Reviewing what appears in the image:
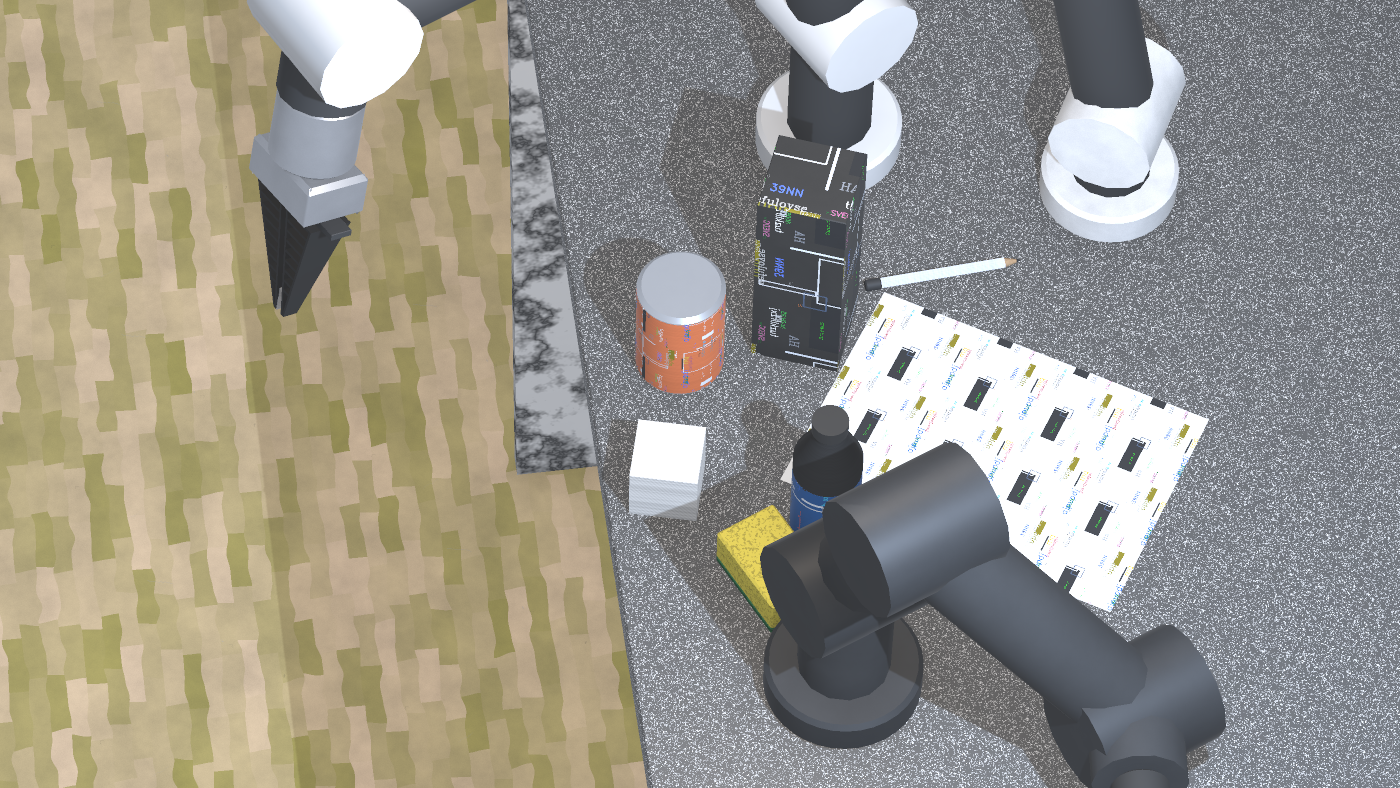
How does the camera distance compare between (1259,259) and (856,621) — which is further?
(1259,259)

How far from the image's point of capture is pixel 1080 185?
5126 mm

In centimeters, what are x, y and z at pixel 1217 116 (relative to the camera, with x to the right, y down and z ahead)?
(44.7, -23.9, 521.3)

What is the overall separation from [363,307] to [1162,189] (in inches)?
47.93

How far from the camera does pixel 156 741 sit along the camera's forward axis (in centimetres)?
580.6

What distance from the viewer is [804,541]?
4715 mm

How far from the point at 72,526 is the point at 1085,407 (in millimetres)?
1307

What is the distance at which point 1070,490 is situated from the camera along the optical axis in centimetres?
499.4

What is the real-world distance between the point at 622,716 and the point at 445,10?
131.7cm

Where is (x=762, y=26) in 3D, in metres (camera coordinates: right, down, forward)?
(0.054, -0.320, 5.259)

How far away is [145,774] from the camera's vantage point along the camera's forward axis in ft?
18.981

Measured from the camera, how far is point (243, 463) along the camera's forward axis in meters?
5.986

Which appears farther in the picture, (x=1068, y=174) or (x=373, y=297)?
(x=373, y=297)

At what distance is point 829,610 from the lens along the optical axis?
4694mm

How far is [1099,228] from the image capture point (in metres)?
5.116

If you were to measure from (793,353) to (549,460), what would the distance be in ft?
3.128

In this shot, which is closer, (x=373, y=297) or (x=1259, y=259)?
(x=1259, y=259)
